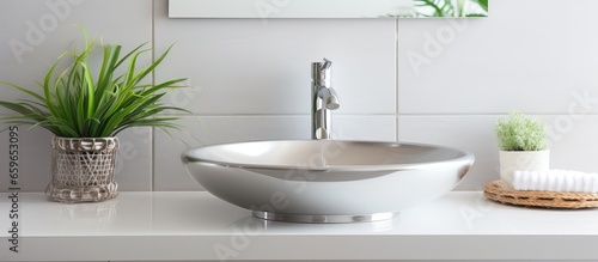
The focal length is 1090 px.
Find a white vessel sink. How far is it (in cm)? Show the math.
Location: (325, 176)
Edges: (191, 176), (462, 176)
Apparent size = 462 - 191 = 271 px
Real size ≈ 38.5 cm
Distance = focal length · real size / apparent size = 1090 · 38.5 / 271 = 154.9 cm
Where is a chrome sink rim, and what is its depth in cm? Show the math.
Location: (328, 166)
Edges: (182, 159), (471, 157)
Apparent size = √((471 - 182)² + (159 - 157)²) = 289 px
Real size ≈ 42.6 cm
Distance = focal length · real size / apparent size = 1090 · 42.6 / 289 = 160.7 cm
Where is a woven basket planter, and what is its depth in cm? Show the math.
Location: (83, 169)
Edges: (47, 195), (117, 144)
Apparent size = √((117 - 47)² + (195 - 144)²) = 87 px
Real size ≈ 14.1 cm
Distance = focal length · real size / apparent size = 1090 · 14.1 / 87 = 176.7 cm
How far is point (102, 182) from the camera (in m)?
1.789
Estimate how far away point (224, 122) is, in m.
1.925
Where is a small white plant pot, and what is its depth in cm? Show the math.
Location: (522, 164)
Edges: (500, 171), (549, 154)
Apparent size = √((549 - 500)² + (171 - 154)²) = 52 px
Real size ≈ 8.7 cm
Distance = focal length · real size / apparent size = 1090 · 8.7 / 52 = 182.4 cm
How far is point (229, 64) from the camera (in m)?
1.921
